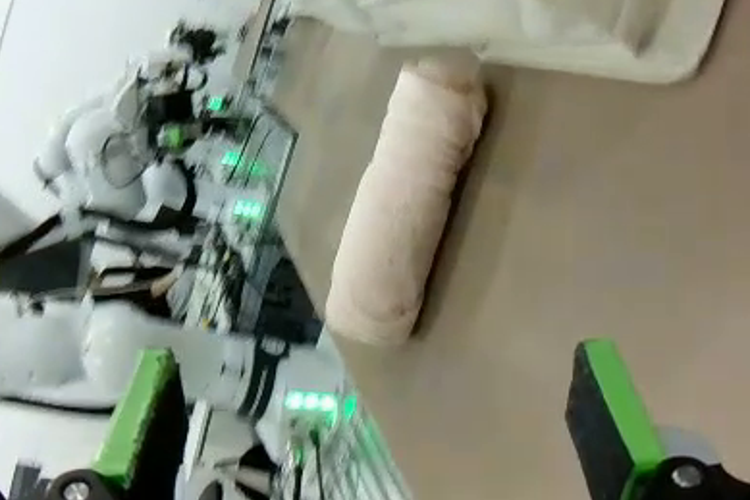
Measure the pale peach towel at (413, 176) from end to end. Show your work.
Physical span ≈ 21.5 cm
Endpoints: (358, 338), (451, 66)
Apparent span = √((451 − 358)² + (338 − 66)²) = 287 px
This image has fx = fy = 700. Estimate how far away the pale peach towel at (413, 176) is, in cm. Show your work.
Distance = focal length × physical span / apparent span = 700 × 21.5 / 287 = 52.4 cm
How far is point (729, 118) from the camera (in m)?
0.296
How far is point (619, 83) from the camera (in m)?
0.384
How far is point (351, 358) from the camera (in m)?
0.650
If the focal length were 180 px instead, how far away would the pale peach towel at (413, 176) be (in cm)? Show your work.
Distance = focal length × physical span / apparent span = 180 × 21.5 / 287 = 13.5 cm
